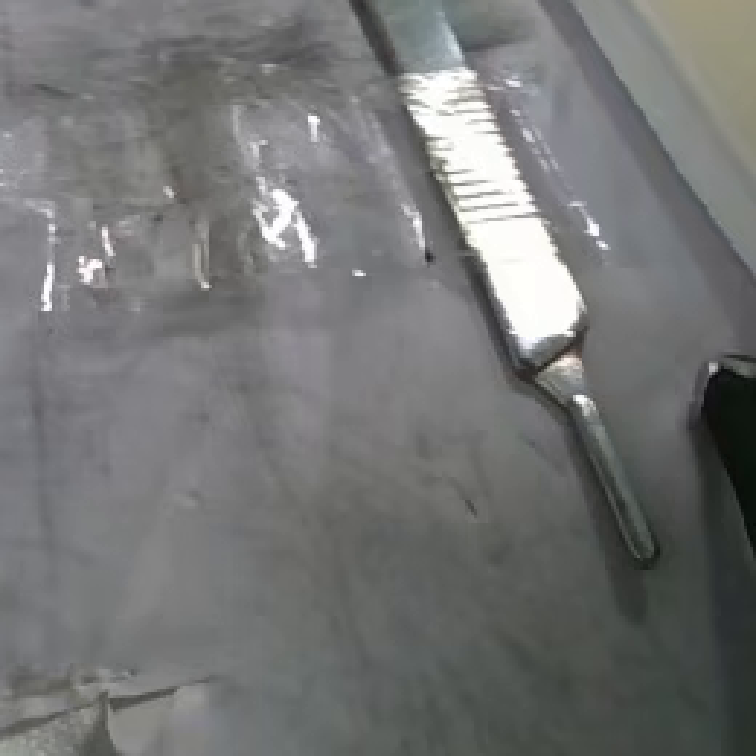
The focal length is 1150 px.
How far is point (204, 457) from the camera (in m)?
0.098
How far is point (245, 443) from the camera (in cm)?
9.9
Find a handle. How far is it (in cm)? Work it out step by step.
Location: (562, 379)
Endpoints: (553, 360), (655, 563)
Size in pixels = √((655 − 553)² + (563 − 360)²) = 227 px
True size ≈ 2.0 cm
Distance from the camera = focal length × true size ÷ size in pixels = 1150 × 2.0 ÷ 227 = 10.1 cm
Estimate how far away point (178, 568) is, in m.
0.090
